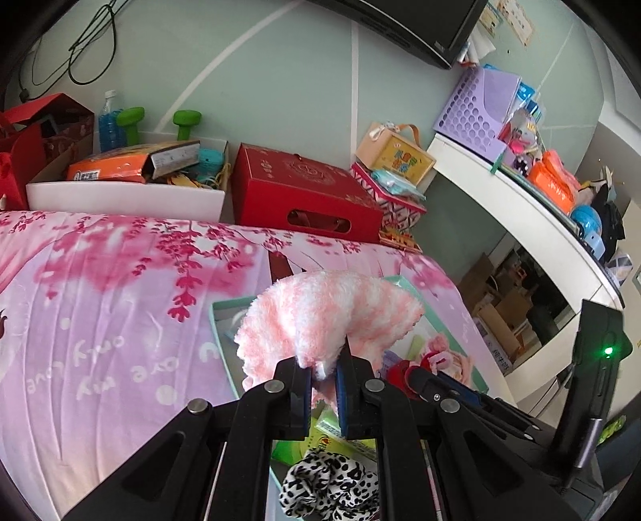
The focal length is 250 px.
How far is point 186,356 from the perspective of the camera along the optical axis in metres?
0.19

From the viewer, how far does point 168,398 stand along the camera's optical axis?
156 millimetres

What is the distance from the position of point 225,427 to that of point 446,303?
18.09 inches

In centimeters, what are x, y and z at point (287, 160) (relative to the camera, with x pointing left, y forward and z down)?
(7.8, 56.2, -28.8)

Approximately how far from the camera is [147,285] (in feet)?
0.72

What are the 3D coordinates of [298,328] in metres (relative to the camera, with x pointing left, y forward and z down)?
(0.010, 0.112, 0.024)

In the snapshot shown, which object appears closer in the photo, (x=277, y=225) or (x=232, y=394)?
(x=232, y=394)

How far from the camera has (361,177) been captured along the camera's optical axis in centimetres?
66.1

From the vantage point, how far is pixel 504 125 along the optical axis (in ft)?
1.39

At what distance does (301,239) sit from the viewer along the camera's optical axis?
1.309 feet

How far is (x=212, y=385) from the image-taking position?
18.4cm

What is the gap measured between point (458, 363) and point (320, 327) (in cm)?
17.7

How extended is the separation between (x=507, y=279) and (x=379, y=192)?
5.091 ft

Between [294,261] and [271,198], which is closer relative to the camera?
[294,261]

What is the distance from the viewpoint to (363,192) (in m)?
0.60

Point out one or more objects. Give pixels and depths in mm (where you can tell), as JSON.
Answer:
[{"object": "leopard-print scrunchie", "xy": [333, 485], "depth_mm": 120}, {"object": "red gift box", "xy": [305, 192], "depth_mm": 459}, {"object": "pink floral cover", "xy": [100, 305]}, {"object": "white curved shelf", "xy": [513, 209], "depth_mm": 445}, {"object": "fluffy pink-and-white cloth", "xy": [325, 317], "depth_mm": 112}, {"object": "yellow case", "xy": [395, 154], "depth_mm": 617}]

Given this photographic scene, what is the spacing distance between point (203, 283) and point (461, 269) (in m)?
1.64

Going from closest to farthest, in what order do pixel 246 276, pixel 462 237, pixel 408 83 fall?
pixel 246 276
pixel 408 83
pixel 462 237
